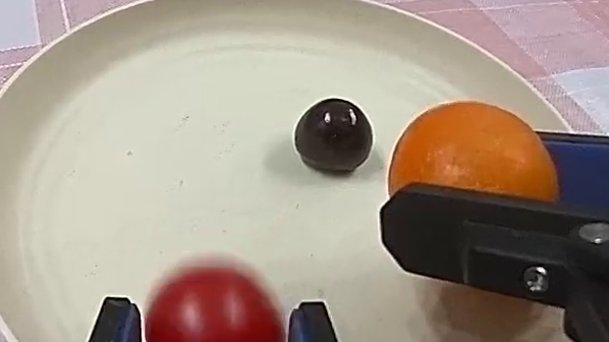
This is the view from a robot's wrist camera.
(1) Reading the image from right to left, which do you come to first, the red tomato near [215, 333] or the small dark fruit near [332, 134]?
Solution: the small dark fruit
(2) On a mirror-reversed display of this view, which side of the small dark fruit near [332, 134] would the red tomato near [215, 333] show up on, left or right?
Solution: right
(3) Suppose the red tomato near [215, 333] and the small dark fruit near [332, 134] traded spots. Would the red tomato near [215, 333] then be farther from the camera than the small dark fruit near [332, 134]?
Solution: yes
(4) Suppose someone stood far beyond both objects, looking straight back toward the camera. Which would be farther from them, the small dark fruit near [332, 134] or the red tomato near [215, 333]?
Solution: the red tomato
